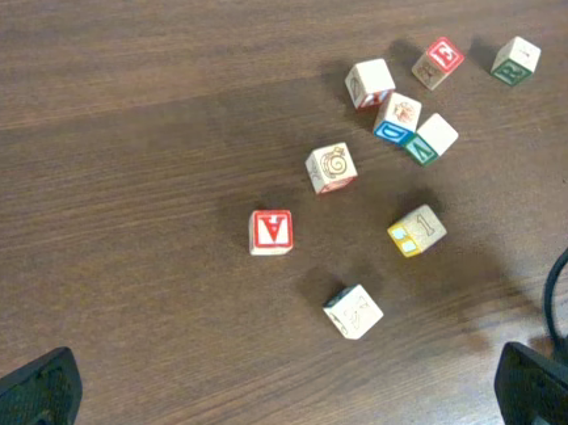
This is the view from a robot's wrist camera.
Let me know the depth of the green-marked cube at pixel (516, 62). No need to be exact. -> Approximately 17 in.
